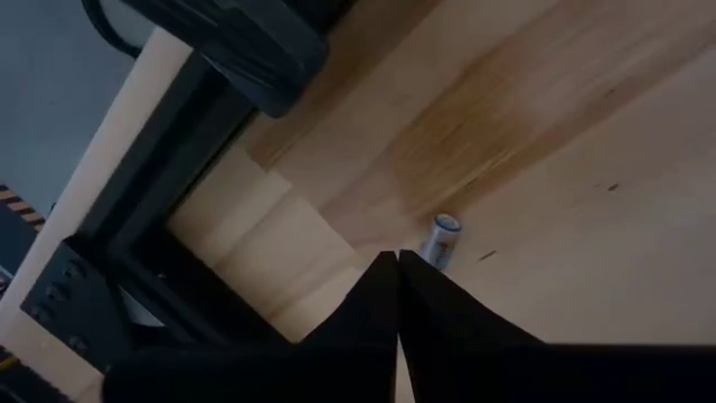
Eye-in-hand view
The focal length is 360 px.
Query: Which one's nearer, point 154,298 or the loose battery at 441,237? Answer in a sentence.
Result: Of point 154,298 and the loose battery at 441,237, the camera is closer to the loose battery at 441,237.
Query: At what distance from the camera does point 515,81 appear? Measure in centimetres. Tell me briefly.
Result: The camera is separated from point 515,81 by 9.5 centimetres.
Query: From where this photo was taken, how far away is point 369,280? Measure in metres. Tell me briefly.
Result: The z-distance from the camera to point 369,280 is 0.083 metres.
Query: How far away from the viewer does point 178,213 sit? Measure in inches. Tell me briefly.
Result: Looking through the camera, point 178,213 is about 5.6 inches away.
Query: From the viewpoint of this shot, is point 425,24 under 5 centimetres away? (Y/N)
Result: N
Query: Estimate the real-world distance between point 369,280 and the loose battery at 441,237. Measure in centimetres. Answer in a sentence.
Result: The direct distance between point 369,280 and the loose battery at 441,237 works out to 4.4 centimetres.
